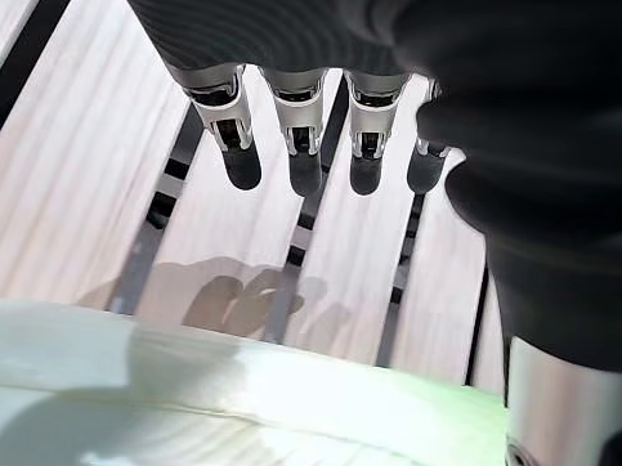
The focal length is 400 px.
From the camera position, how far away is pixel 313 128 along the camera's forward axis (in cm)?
15.6

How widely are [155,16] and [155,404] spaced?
0.10 metres

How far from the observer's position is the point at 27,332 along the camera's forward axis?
0.383 ft

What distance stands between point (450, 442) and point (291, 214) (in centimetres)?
13.3

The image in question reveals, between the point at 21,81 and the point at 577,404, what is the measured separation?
0.733ft

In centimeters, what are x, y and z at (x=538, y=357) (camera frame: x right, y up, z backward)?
(3.4, -1.9, -5.7)

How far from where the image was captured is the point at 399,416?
135mm

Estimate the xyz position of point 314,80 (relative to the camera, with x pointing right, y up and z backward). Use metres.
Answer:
(0.001, 0.048, -0.134)

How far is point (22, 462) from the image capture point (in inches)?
3.70

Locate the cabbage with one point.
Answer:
[173, 431]

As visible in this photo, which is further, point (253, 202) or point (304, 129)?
point (253, 202)

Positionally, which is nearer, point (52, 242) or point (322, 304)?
point (52, 242)

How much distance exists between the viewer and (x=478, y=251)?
263 mm

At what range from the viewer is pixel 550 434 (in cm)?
6.0

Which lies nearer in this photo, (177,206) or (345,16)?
(345,16)

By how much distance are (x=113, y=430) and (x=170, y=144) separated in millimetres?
134

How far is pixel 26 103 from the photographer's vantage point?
182 millimetres

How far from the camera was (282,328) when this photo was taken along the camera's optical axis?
20.9 cm
